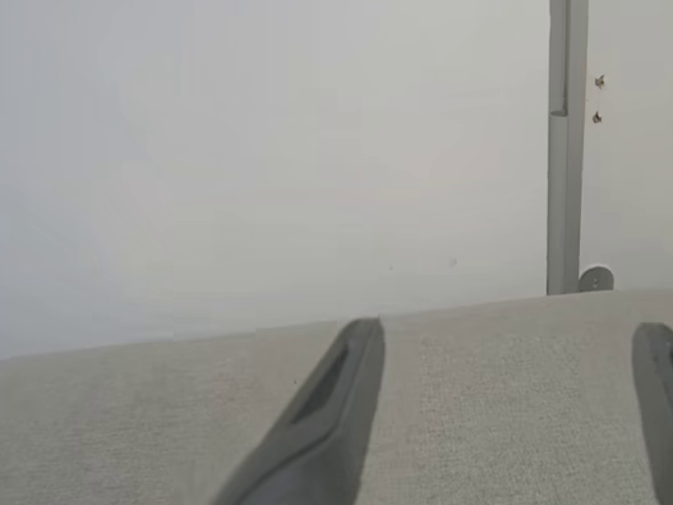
Question: Estimate the distance from the camera to the spot at (618,116). (in mm)
Answer: 594

Question: Work out how far the pale wall at (68,27) is from the spot at (575,239). (in mm)
Answer: 500

Question: is the spot at (575,239) further away than 300 mm from cam
True or false?
Answer: True

Question: How much distance separates the camera from the pale wall at (68,27)? (in mm)
Answer: 549

